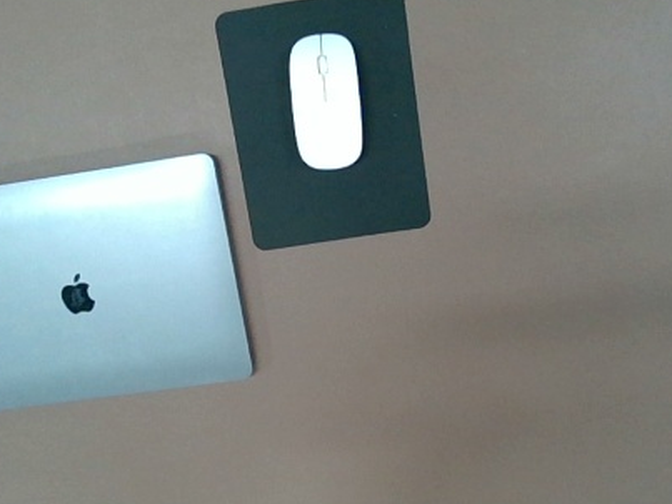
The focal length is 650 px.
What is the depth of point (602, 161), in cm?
57.6
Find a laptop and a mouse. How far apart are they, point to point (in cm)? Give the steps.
Laptop: pixel (84, 286), depth: about 60.0 cm
Mouse: pixel (324, 77), depth: about 54.8 cm
Offset across the image: about 28.6 cm
Depth offset = 60.0 - 54.8 = 5.2 cm
Distance = sqrt(offset across the image^2 + depth offset^2) = sqrt(28.6^2 + 5.2^2) = 29.1 cm
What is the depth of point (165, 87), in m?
0.568
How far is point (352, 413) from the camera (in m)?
0.633
